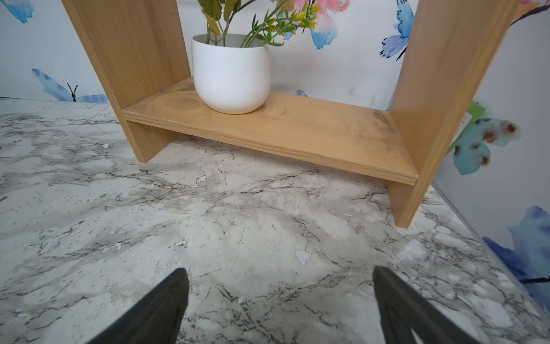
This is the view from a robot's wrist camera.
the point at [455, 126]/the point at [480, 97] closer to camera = the point at [455, 126]
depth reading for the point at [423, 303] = 0.070 metres
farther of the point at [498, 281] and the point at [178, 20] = the point at [178, 20]
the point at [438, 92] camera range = 0.173 metres
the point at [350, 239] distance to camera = 0.221 metres
